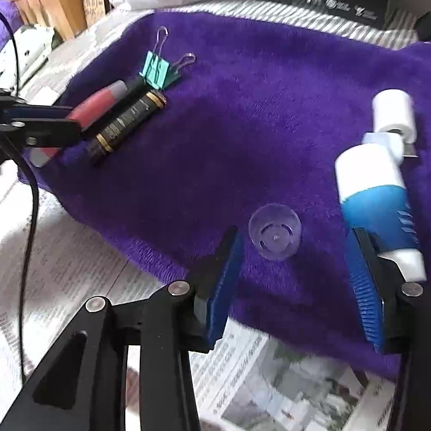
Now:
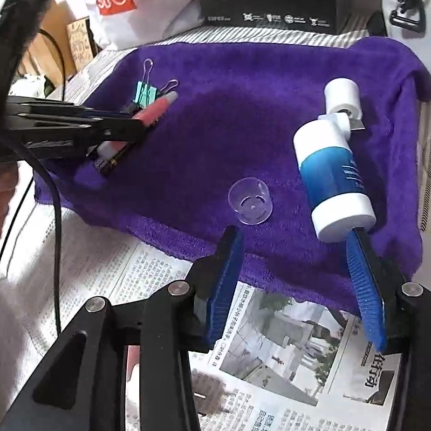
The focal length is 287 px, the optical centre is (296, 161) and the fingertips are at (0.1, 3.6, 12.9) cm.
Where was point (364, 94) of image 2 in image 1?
[418, 112]
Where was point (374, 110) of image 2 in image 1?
[425, 132]
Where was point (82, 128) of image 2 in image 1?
[59, 122]
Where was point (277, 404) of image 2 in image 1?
out of view
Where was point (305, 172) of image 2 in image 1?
[351, 210]
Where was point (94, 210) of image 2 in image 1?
[79, 211]
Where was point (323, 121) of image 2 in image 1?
[376, 146]
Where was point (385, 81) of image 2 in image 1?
out of view
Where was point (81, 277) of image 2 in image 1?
[62, 284]
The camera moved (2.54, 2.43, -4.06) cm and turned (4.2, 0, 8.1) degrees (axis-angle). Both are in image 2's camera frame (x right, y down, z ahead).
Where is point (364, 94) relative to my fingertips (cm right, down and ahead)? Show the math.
Same point in image 1: (418, 112)
Lens distortion: too large to triangulate
Depth by eye ≈ 25.1 cm
Right of the camera ≈ 6.2 cm
Down from the camera ≈ -6.1 cm
Offset = (right, down, depth) - fingertips = (6.2, -6.1, 25.1) - (0.1, 3.6, 12.9) = (6.1, -9.7, 12.2) cm
Between the fingers? no
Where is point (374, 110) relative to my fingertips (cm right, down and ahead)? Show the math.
Same point in image 1: (425, 132)
Lens distortion: too large to triangulate
Depth by eye ≈ 24.0 cm
Right of the camera ≈ 6.8 cm
Down from the camera ≈ -4.4 cm
Offset = (right, down, depth) - fingertips = (6.8, -4.4, 24.0) - (0.1, 3.6, 12.9) = (6.7, -8.0, 11.1) cm
Between the fingers? no
